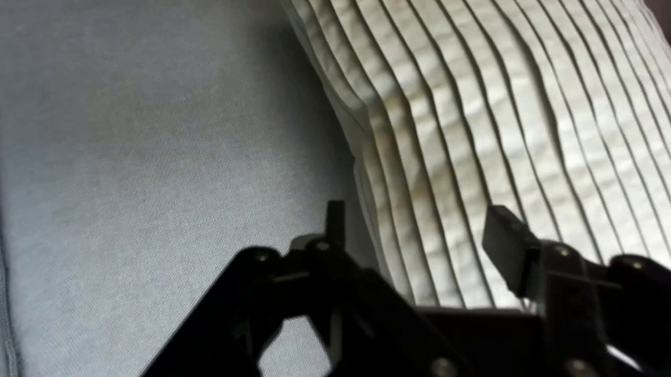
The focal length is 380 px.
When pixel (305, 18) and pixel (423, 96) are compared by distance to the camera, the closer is pixel (423, 96).
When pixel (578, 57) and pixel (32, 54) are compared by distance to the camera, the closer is pixel (578, 57).
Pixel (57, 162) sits 28.2 cm from the camera.
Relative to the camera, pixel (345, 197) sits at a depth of 30.8 cm.
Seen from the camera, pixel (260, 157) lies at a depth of 30.7 cm.
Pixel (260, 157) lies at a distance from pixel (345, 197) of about 7.5 cm.
